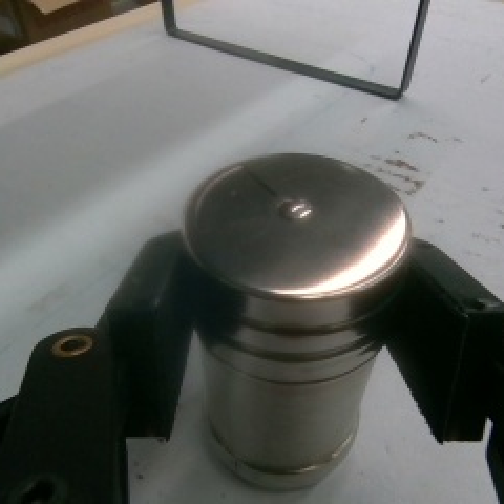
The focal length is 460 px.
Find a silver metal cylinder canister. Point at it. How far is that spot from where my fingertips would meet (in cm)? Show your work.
Where the fingertips would meet: pixel (281, 283), depth ≈ 11.4 cm
Silver metal cylinder canister: pixel (299, 227), depth ≈ 8.0 cm
Ahead = object depth - fingertip depth = 8.0 - 11.4 = -3.4 cm
Right of the fingertips ≈ 0.0 cm
Down from the fingertips ≈ -1.2 cm
Straight-line distance = √(ahead² + right² + down²) = √((-3.4)² + 0.0² + (-1.2)²) = 3.6 cm
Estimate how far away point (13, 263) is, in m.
0.182
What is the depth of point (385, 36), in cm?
36.0
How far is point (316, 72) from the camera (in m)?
0.309
